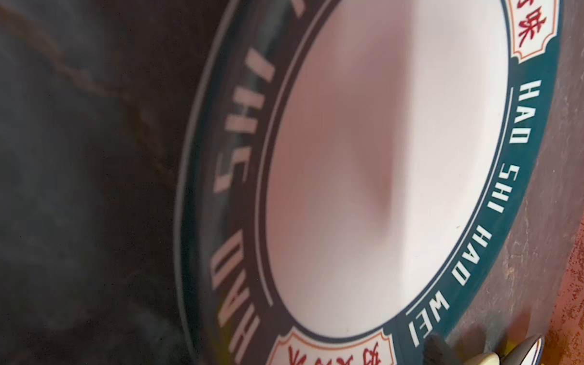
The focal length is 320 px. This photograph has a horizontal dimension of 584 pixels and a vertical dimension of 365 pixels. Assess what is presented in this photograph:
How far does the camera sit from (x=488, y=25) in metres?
0.111

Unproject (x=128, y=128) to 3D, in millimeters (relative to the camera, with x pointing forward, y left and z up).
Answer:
(66, 30, 10)

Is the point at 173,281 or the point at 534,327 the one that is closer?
the point at 173,281

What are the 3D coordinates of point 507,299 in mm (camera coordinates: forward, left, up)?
(297, -211, -107)

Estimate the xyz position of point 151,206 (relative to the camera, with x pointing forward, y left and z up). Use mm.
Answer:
(73, 29, -5)

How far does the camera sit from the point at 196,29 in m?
0.066

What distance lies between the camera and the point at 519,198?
0.524ft

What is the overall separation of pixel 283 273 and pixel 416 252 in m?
0.070

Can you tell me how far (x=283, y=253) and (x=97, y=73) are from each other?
55 millimetres

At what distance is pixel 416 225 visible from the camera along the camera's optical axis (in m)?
0.128

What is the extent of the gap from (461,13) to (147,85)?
98mm

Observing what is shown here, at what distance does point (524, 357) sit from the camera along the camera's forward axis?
0.320 meters

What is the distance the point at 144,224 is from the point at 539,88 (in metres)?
0.168

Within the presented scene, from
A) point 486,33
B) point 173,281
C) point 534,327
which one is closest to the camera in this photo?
point 173,281

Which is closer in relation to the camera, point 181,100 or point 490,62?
point 181,100

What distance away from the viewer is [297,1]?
64mm

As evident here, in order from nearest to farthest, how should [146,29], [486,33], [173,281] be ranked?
[146,29] → [173,281] → [486,33]

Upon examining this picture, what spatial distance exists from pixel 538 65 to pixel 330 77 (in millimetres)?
118

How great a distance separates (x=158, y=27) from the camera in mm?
63

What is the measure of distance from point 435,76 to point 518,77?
0.059 metres

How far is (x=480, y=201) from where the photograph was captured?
15.0 centimetres

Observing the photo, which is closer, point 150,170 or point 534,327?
point 150,170

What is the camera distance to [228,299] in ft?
0.253
